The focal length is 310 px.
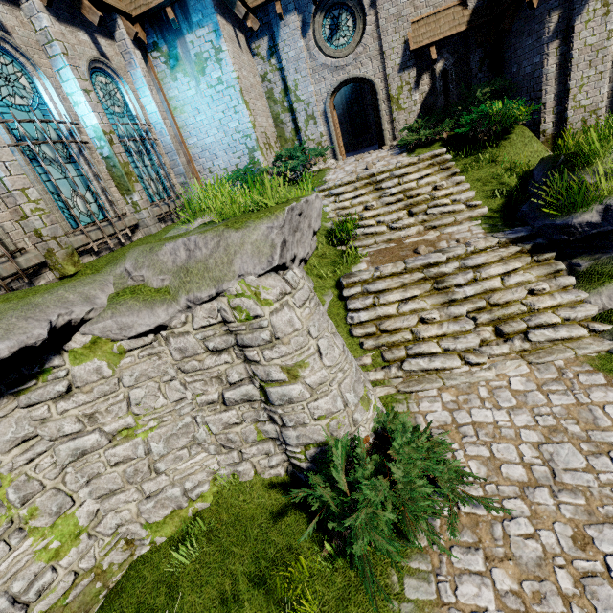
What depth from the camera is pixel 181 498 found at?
508cm

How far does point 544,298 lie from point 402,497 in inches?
212

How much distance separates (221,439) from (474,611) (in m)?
3.91

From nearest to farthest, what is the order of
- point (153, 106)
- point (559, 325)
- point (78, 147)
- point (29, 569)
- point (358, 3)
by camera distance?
point (29, 569)
point (559, 325)
point (78, 147)
point (153, 106)
point (358, 3)

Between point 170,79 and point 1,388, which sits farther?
point 170,79

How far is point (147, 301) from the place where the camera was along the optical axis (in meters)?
4.49

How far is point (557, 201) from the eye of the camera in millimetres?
6922

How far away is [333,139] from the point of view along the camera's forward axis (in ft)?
43.3

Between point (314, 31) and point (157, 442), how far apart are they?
1471cm

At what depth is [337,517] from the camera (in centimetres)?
377

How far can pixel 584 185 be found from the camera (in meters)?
6.11

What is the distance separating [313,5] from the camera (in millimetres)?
11258

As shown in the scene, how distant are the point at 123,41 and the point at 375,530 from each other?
13.7 metres

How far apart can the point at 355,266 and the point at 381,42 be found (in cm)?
943

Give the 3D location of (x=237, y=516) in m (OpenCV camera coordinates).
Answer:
(-1.14, 3.46, 5.05)

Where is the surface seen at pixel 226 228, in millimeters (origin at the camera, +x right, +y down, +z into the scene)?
(-1215, -1186, 4656)

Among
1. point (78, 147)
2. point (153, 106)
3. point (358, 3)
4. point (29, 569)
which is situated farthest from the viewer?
point (358, 3)

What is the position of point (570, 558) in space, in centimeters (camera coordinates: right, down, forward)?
(315, 301, 366)

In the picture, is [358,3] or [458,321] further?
[358,3]

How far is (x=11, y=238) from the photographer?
587 cm

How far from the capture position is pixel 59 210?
684 centimetres

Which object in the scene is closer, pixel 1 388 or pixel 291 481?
pixel 1 388

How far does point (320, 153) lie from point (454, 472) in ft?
36.7
